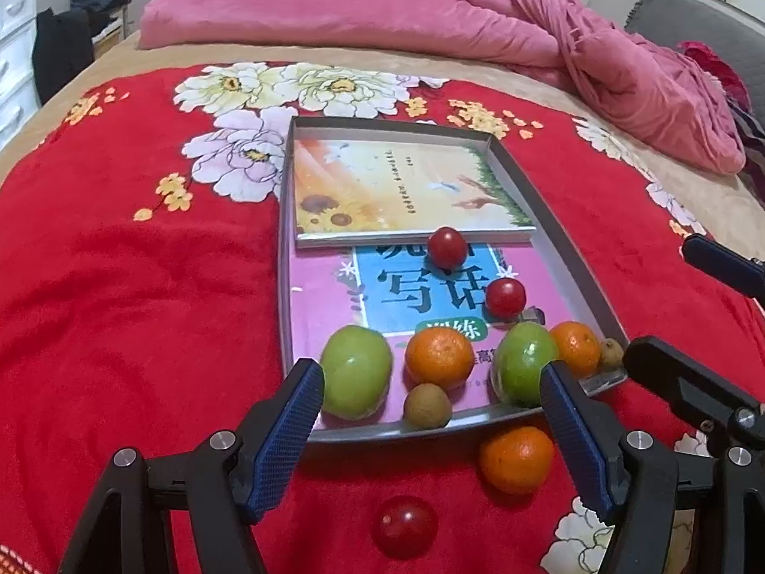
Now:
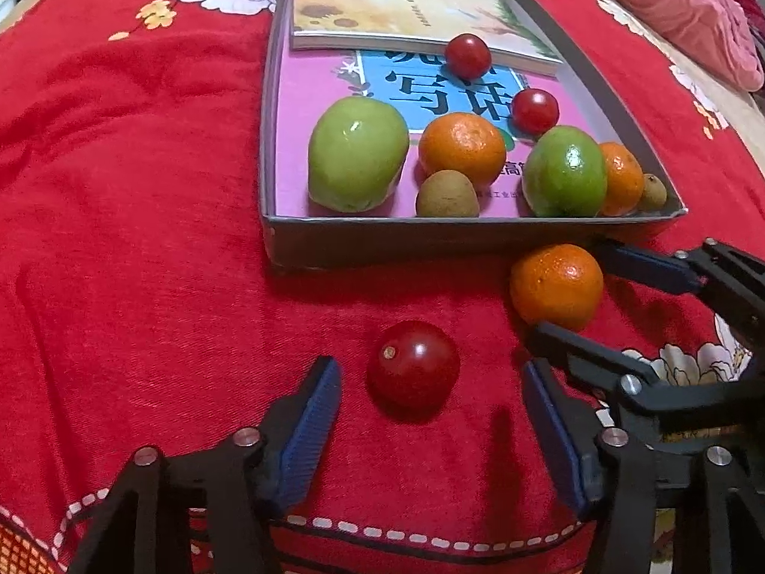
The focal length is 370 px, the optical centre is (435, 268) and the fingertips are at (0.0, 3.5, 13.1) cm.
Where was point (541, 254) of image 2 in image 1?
[500, 439]
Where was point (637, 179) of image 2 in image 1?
[592, 354]
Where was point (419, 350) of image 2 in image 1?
[408, 516]
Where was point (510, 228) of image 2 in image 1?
[474, 427]
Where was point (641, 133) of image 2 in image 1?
[603, 296]
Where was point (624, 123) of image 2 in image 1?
[589, 287]
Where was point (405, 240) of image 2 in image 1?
[396, 442]
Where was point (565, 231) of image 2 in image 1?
[520, 419]
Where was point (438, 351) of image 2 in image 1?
[422, 516]
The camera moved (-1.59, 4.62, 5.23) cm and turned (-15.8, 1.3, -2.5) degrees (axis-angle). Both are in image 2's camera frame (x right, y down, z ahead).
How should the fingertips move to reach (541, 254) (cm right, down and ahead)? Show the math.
In image 1: (500, 439)
Lens distortion: too large to triangulate
Depth by eye ~ 14.9 cm
Right of the camera = (x - centre x) * depth / focal length = (541 - 435) * 14.9 / 370 = 4.3 cm
Down from the camera = (y - centre y) * depth / focal length = (254 - 268) * 14.9 / 370 = -0.6 cm
Offset = (right, down, depth) - fingertips = (4.3, -0.6, 14.9) - (0.0, 3.5, 13.1) = (4.3, -4.1, 1.8) cm
Would closing now pinch that exact spot? no
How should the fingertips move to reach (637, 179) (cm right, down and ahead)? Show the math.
In image 1: (592, 354)
Lens distortion: too large to triangulate
Depth by eye ~ 17.6 cm
Right of the camera ~ 11.0 cm
Down from the camera ~ -4.9 cm
Offset = (right, down, depth) - fingertips = (11.0, -4.9, 17.6) - (0.0, 3.5, 13.1) = (11.0, -8.4, 4.5) cm
Would closing now pinch that exact spot? no
